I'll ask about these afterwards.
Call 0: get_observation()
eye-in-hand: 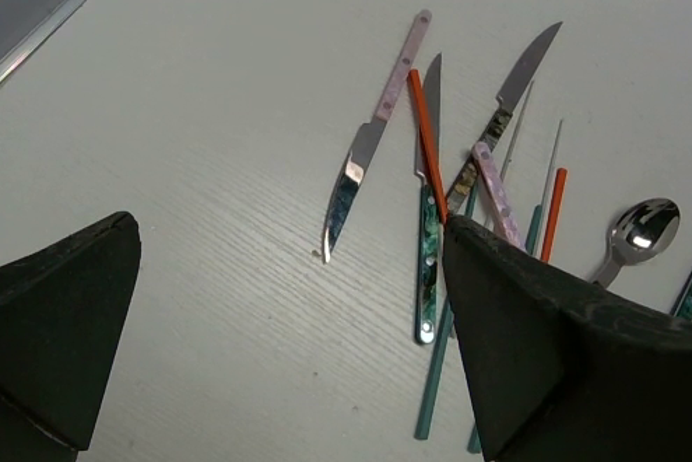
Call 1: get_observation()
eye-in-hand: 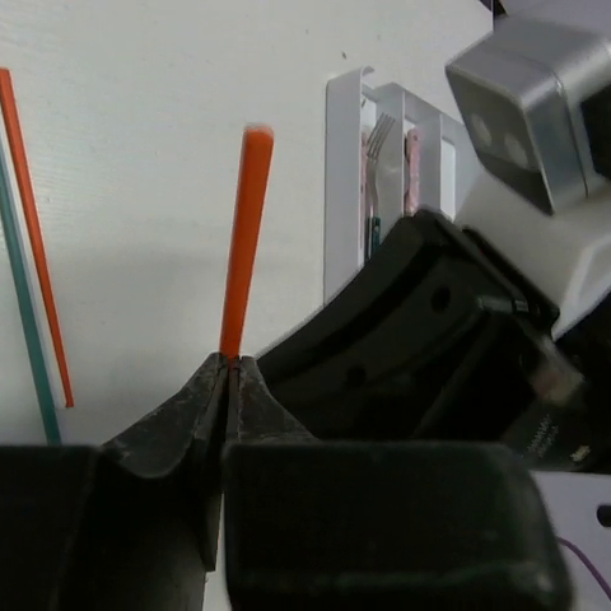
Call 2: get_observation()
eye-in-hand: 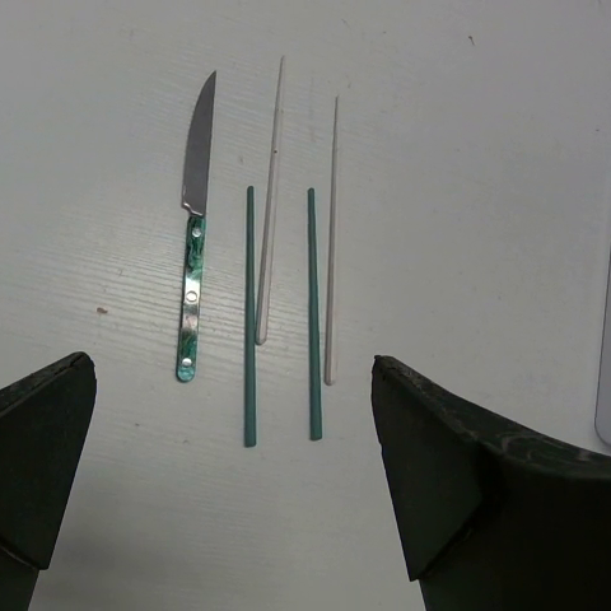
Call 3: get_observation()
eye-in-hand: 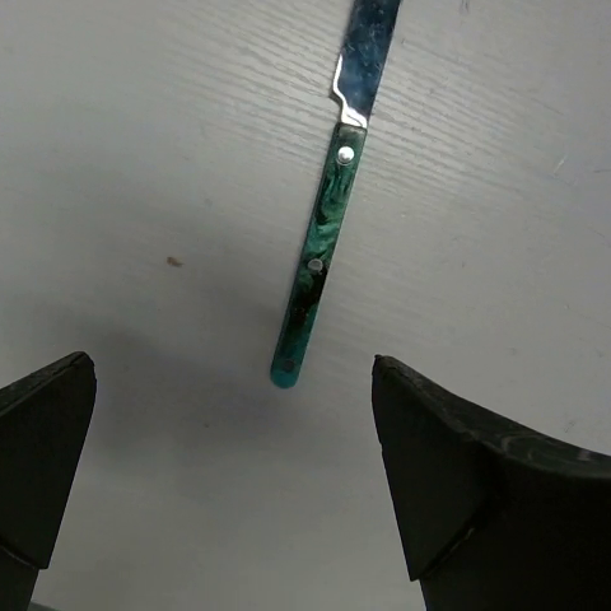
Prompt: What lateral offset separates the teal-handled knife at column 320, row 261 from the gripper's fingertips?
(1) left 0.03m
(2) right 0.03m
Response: (2) right 0.03m

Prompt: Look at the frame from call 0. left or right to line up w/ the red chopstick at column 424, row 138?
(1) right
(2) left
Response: (1) right

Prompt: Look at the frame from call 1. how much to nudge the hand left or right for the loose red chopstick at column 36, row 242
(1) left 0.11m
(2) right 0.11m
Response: (1) left 0.11m

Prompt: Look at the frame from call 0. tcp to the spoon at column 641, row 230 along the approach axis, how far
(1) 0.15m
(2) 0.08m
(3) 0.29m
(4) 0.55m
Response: (1) 0.15m

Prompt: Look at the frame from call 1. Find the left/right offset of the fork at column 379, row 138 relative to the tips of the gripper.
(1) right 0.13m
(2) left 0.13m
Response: (1) right 0.13m

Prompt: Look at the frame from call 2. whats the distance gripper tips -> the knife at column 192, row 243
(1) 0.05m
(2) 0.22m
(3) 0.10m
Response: (2) 0.22m

